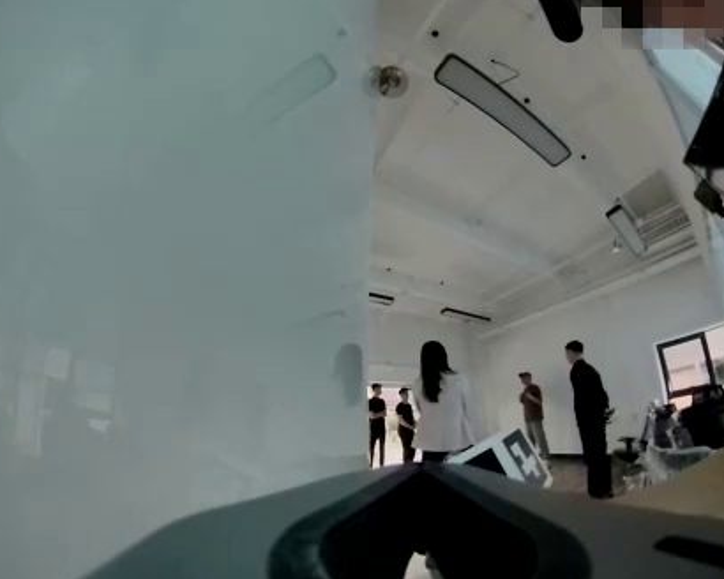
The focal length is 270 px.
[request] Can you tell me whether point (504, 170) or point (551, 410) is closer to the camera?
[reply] Point (504, 170).
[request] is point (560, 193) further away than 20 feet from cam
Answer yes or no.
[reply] No.
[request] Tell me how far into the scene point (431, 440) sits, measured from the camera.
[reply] ~6.1 feet.
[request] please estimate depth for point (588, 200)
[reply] ~9.1 feet.
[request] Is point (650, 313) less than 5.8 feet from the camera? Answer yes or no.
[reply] No.
